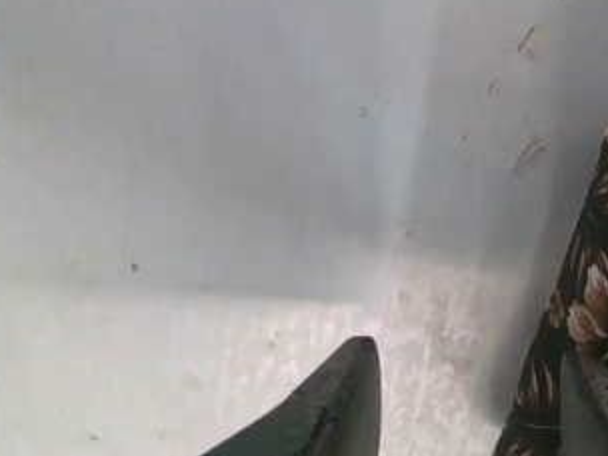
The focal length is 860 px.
Say the depth of the surface at 233,341. Roughly is fine. Say it as you would aloud. -> Seventeen centimetres
Is the surface at 51,455 more than 10 centimetres from where the picture was taken? Reply YES or NO. -> YES
What distance is the surface at 563,119 from the camera at? Roughly is fine. Say it as you would aloud. -> Fifteen centimetres
Estimate depth: the surface at 137,401. Roughly is fine. Say it as you would aloud. -> Seventeen centimetres
Quick one: depth of the surface at 33,143? Roughly is fine. Say it as you would aloud. -> Fifteen centimetres
